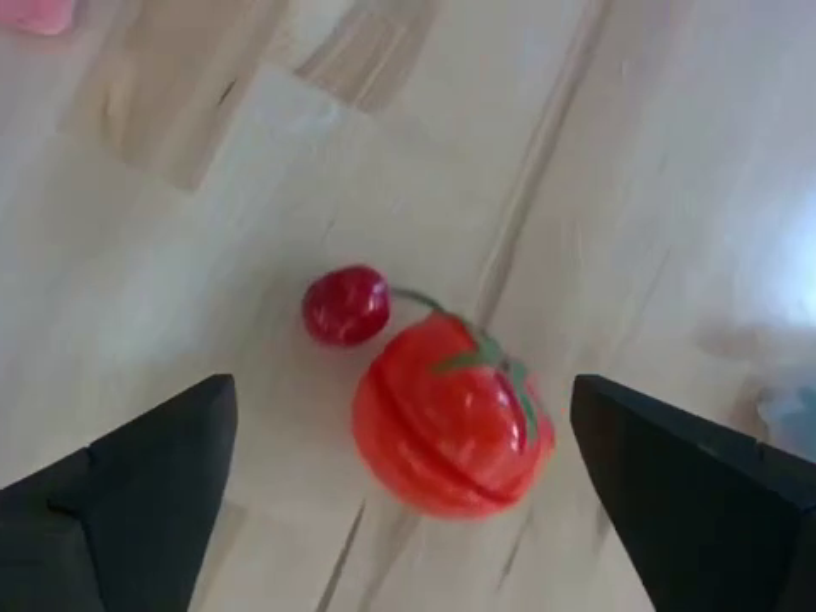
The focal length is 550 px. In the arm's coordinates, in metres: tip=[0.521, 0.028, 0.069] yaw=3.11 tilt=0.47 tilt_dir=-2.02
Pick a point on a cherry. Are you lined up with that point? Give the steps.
Cherry: at (345, 300)
Where the gripper would land: (374, 383)
Error right in the image ~ -0.008 m
Error up in the image ~ 0.024 m
Image right, in the arm's axes = (cos(yaw), sin(yaw)) = (cos(3.11), sin(3.11)) = (-1.000, 0.032)
Image up, in the arm's axes = (-sin(yaw), cos(yaw)) = (-0.032, -1.000)
Move = error right * image right + error up * image up = -0.008 * (-1.000, 0.032) + 0.024 * (-0.032, -1.000) = (0.007, -0.024) m
Target = tip + move = (0.521, 0.028) + (0.007, -0.024) = (0.528, 0.004) m
Distance to move = sqrt(0.007**2 + (-0.024)**2) = 0.025 m
Lined up (within 0.02 m)? 0.025 >= 0.02, so no
